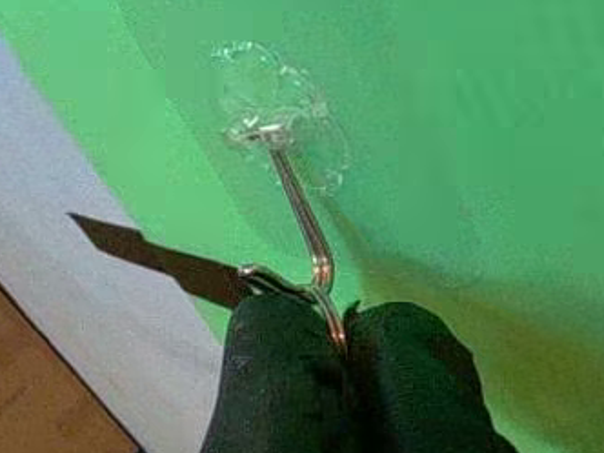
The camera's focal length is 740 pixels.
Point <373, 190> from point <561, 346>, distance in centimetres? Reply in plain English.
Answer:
That's roughly 3.1 cm.
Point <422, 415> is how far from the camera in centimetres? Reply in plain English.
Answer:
Its depth is about 7.1 cm.
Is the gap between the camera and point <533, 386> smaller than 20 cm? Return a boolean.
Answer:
True
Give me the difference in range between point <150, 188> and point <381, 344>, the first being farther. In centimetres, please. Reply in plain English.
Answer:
I'd say 7.8 cm.
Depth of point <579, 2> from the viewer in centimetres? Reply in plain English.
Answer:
Somewhere near 6.3 cm.
